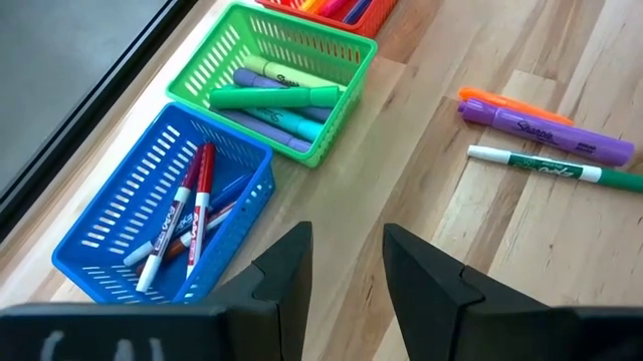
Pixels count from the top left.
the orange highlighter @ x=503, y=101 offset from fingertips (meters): right: 0.138; up: 0.028; forward: 0.178
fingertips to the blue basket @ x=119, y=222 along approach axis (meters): 0.145
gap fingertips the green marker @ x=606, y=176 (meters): 0.232
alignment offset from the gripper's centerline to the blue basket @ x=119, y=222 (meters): left: 0.181; down: 0.067
